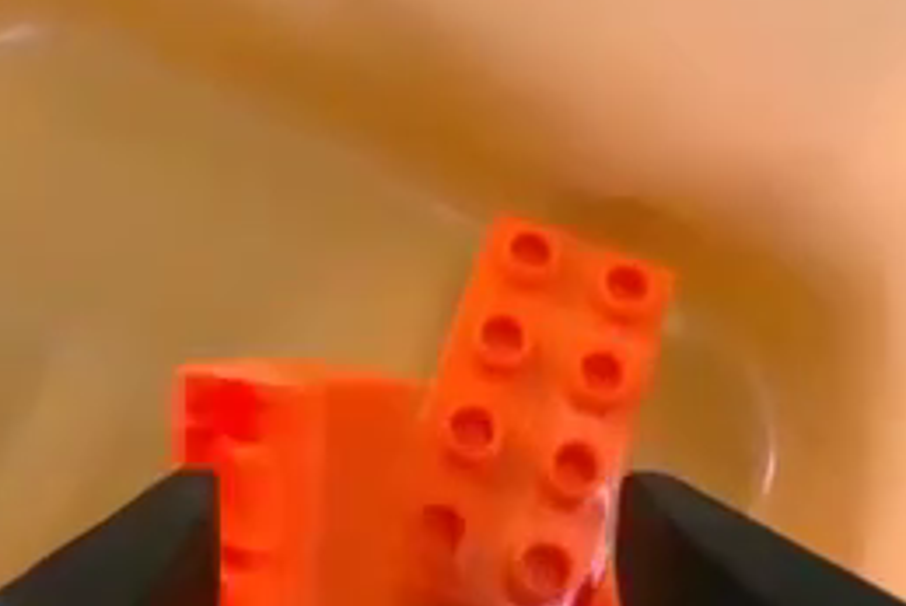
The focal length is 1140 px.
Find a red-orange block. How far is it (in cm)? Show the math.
Pixel: (547, 362)
Endpoints: (426, 409), (626, 458)
Size in the image = √((626 − 426)² + (458 − 409)²) = 206 px
True size ≈ 3.0 cm
Depth = focal length × true size / size in the image = 1140 × 3.0 / 206 = 16.6 cm
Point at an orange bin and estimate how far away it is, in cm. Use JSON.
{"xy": [152, 1], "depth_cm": 20.4}
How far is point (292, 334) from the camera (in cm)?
19.5
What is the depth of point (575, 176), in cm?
19.3
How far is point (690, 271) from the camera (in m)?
0.19
